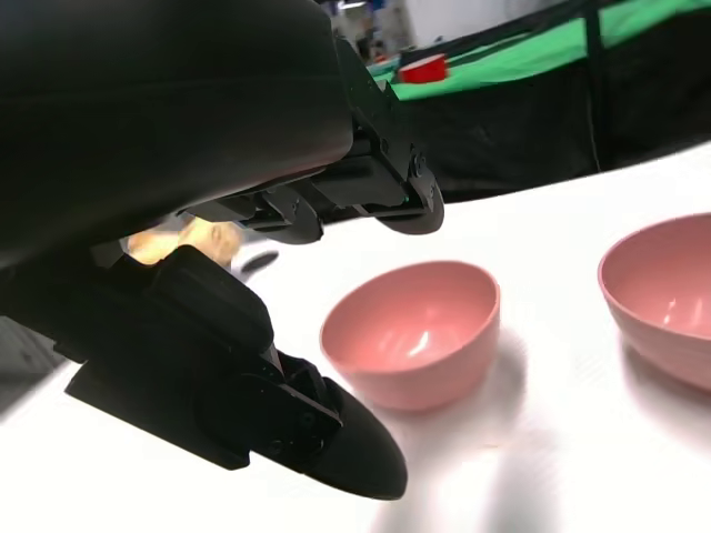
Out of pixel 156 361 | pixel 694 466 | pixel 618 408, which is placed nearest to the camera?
pixel 156 361

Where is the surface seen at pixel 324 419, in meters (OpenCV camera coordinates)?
(-0.008, 0.035, 0.101)

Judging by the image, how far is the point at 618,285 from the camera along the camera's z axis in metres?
0.252

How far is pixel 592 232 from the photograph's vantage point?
0.393m

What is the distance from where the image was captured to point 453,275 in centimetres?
31.0

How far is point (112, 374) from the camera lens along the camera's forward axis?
7.7cm

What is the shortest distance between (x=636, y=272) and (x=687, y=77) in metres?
0.663

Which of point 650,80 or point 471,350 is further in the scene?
point 650,80

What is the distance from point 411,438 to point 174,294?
211 millimetres

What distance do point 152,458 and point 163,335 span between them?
30.3 cm

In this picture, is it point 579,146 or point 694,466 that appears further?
point 579,146

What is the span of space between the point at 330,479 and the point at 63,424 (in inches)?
17.04

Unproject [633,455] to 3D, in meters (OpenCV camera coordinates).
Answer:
(0.129, 0.090, 0.207)

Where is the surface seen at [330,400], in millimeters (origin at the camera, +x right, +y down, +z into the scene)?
(-8, 33, 108)

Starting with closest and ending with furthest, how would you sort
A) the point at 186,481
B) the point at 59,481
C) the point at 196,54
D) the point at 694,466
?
the point at 196,54 → the point at 694,466 → the point at 186,481 → the point at 59,481

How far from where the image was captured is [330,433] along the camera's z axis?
0.333 ft

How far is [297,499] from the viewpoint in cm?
25.2

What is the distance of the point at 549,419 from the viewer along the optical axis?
240 millimetres

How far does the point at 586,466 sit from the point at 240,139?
0.224 m

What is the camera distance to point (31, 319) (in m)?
0.068

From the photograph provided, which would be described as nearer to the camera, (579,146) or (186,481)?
(186,481)

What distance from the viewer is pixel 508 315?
0.333 metres
